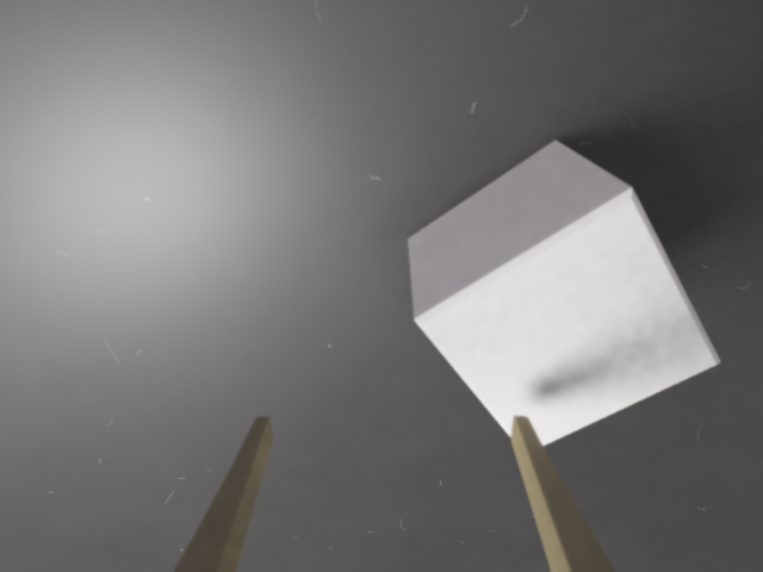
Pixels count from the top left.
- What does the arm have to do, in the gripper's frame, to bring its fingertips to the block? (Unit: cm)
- 3.7 cm to the right, 3.1 cm up and 0.8 cm forward.
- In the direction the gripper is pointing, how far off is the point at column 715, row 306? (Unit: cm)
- Roughly 6.2 cm.
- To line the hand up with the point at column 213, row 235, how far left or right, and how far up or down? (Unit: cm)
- 6.0 cm to the left and 2.5 cm up.
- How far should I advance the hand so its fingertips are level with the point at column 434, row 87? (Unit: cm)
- Roughly 6.2 cm.
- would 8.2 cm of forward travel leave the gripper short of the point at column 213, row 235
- No.
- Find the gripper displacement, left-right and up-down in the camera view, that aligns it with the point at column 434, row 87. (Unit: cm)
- 1.2 cm to the right and 7.1 cm up.
